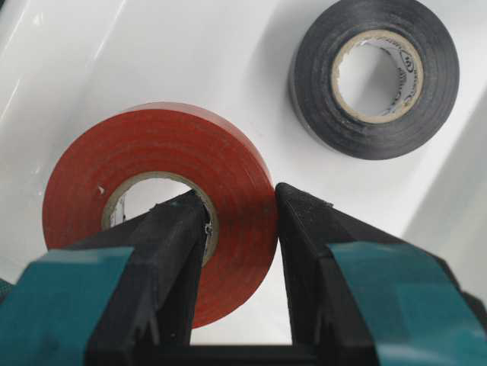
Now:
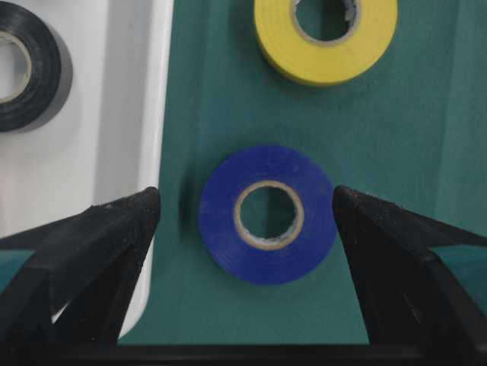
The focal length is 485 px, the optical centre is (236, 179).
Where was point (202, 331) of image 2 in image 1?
out of view
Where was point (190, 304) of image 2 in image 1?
out of view
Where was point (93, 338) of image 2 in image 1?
on the gripper
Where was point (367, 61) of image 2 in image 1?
out of view
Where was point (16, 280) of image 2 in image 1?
on the gripper
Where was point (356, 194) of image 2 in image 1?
on the gripper
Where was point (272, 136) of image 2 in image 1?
out of view
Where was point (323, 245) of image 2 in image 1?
out of view
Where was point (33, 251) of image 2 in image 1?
on the gripper
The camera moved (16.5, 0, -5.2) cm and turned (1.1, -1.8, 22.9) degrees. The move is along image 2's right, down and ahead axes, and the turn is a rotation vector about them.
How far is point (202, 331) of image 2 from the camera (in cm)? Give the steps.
In image 1: out of view, so can't triangulate
Depth ≈ 27.7 cm
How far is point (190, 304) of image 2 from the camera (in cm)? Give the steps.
In image 1: out of view, so can't triangulate
Depth ≈ 27.6 cm
